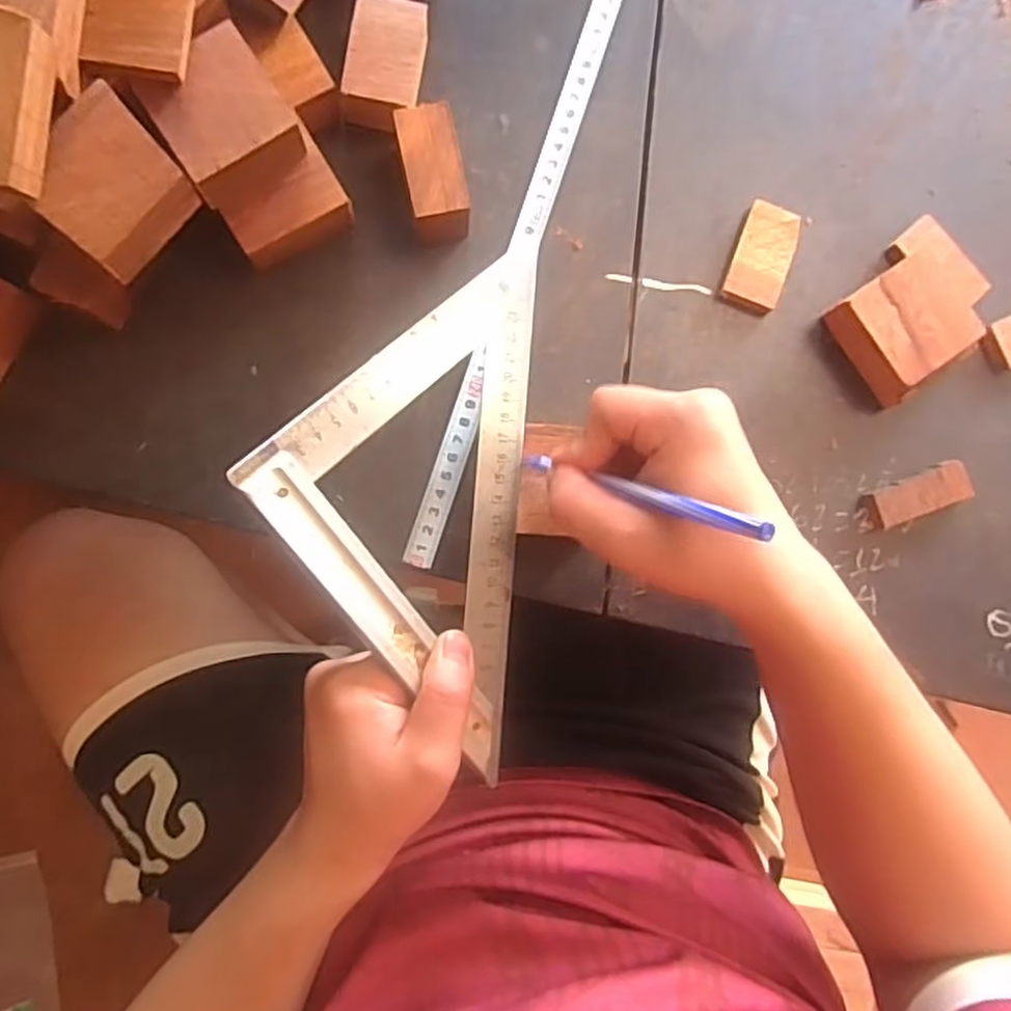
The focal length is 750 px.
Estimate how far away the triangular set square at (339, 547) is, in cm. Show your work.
Edges: (492, 263), (492, 775)
Real span ≈ 22.8 cm
Span in pixels = 775 - 263 = 512 px
Distance from the camera = focal length × real span / span in pixels = 750 × 22.8 / 512 = 33.4 cm
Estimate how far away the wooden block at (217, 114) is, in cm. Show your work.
Edges: (193, 39), (283, 173)
Real span ≈ 7.6 cm
Span in pixels = √((283 - 193)² + (173 - 39)²) = 161 px
Distance from the camera = focal length × real span / span in pixels = 750 × 7.6 / 161 = 35.4 cm
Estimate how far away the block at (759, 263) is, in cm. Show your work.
Edges: (780, 206), (744, 308)
Real span ≈ 5.9 cm
Span in pixels = √((780 - 744)² + (308 - 206)²) = 108 px
Distance from the camera = focal length × real span / span in pixels = 750 × 5.9 / 108 = 41.0 cm
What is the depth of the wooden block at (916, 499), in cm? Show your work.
Edges: (866, 517), (969, 476)
Real span ≈ 6.0 cm
Span in pixels = √((969 - 866)² + (517 - 476)²) = 111 px
Distance from the camera = focal length × real span / span in pixels = 750 × 6.0 / 111 = 40.5 cm
